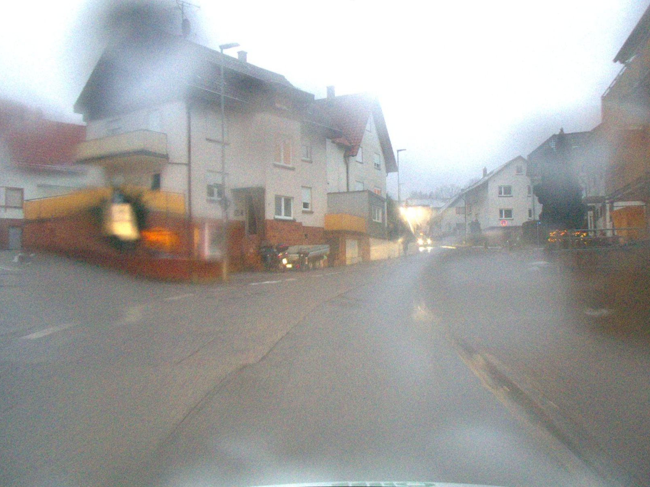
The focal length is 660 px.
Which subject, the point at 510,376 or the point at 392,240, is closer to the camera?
the point at 510,376

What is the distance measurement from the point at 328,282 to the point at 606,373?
47.4 ft

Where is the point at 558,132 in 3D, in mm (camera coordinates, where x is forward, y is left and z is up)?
(43264, -15590, 7060)

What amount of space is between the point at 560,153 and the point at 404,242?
40.5 ft

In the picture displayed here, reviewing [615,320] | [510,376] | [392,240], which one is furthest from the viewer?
[392,240]

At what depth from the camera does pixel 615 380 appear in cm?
657

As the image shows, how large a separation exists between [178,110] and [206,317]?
2081 centimetres

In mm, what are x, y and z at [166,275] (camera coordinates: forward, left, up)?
(21929, 5236, -1022)

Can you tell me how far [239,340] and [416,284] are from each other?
37.7ft

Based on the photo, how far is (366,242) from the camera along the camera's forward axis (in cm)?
4190

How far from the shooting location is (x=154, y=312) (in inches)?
523

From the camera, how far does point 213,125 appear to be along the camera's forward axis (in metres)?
32.3

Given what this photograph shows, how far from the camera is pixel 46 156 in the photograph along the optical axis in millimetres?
50177

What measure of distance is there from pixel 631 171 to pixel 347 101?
3558 cm

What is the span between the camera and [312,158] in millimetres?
38786

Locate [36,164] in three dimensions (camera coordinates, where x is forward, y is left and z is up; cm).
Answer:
(4900, 2119, 551)

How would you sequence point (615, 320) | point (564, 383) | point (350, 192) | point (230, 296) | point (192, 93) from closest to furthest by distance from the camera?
1. point (564, 383)
2. point (615, 320)
3. point (230, 296)
4. point (192, 93)
5. point (350, 192)

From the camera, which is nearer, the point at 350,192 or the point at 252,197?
the point at 252,197

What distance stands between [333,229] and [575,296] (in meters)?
30.8

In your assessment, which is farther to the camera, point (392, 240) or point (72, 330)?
point (392, 240)

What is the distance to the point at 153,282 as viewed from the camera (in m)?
21.5

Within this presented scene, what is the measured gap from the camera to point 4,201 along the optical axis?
1857 inches

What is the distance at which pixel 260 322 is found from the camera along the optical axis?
1146 cm
